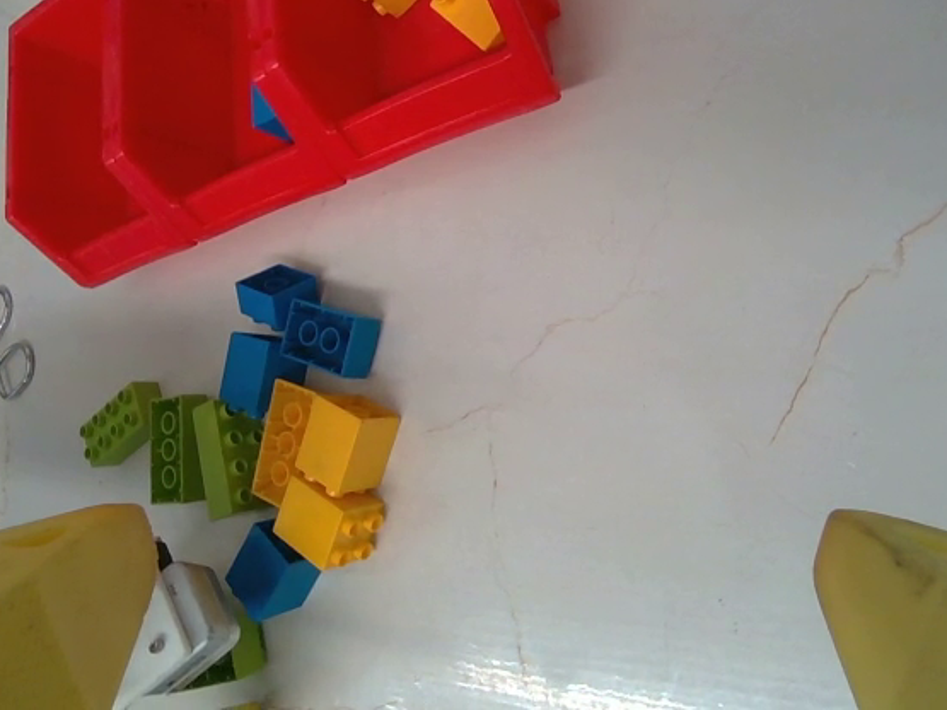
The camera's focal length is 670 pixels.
Please say which is farther from the gripper's fingertips: the square yellow-orange brick at (348, 441) or the blue lego at (272, 581).
Answer:
blue lego
Looking at this photo, which direction (right or left) should the gripper shift to avoid the yellow-orange lego at (330, 529)?
Answer:
right
what side of the blue brick at (326, 338) is the gripper on, horizontally speaking, in this image?
Answer:
right
Which is it in the photo: is the blue brick at (326, 338) up or down from the blue lego at (272, 581)?
Answer:
up
